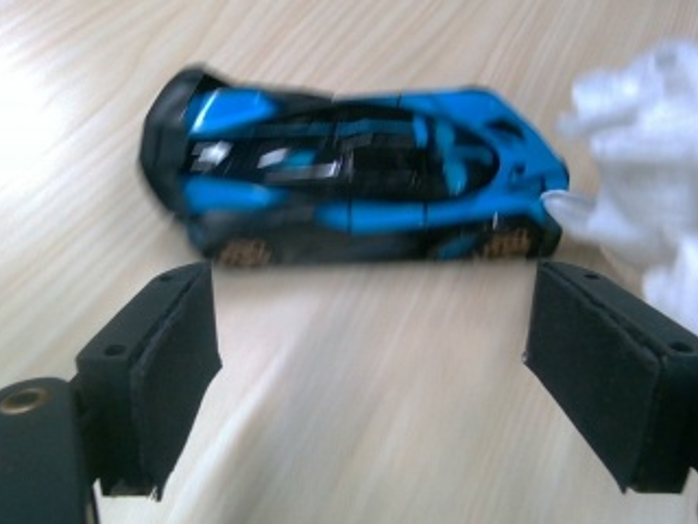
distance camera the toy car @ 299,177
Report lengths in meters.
Around 0.149 meters.
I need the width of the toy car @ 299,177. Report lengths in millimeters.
Around 56 millimeters.
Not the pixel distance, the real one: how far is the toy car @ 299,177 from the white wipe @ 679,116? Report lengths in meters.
Around 0.097 meters.
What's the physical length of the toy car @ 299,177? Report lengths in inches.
Around 5.3 inches.
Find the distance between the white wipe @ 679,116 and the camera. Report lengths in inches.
Around 3.8 inches.
